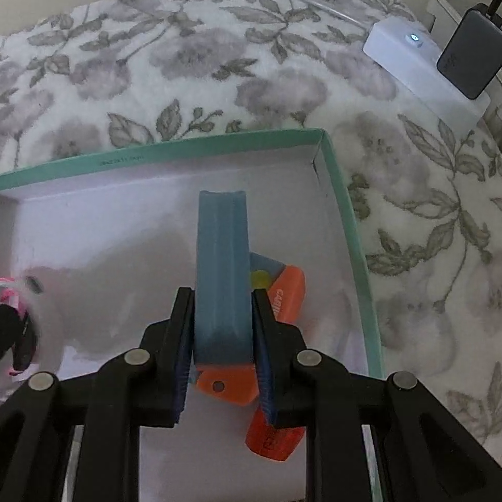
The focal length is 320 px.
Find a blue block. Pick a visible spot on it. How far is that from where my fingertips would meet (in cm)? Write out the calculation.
Where the fingertips would meet: pixel (221, 301), depth ≈ 12.9 cm
Blue block: pixel (222, 265), depth ≈ 10.5 cm
Forward = object depth - fingertip depth = 10.5 - 12.9 = -2.4 cm
Right of the fingertips ≈ 0.0 cm
Down from the fingertips ≈ -1.9 cm
Total distance = sqrt(forward^2 + right^2 + down^2) = sqrt((-2.4)^2 + 0.0^2 + (-1.9)^2) = 3.1 cm
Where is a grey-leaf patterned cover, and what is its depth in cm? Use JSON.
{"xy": [170, 63], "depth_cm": 23.0}
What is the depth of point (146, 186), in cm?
18.6
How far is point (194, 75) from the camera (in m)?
0.223
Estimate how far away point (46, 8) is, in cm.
29.2
